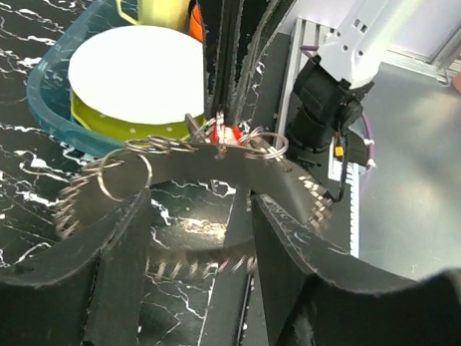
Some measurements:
If the white plate located at (137,74) were dragged vertically to the bottom of the photo, would the bottom-right quarter contain it?
[a] yes [b] no
Answer: b
If the yellow bowl located at (121,131) must end up exactly halfway across the photo, which way does it travel, right or left?
[a] left [b] right
Answer: b
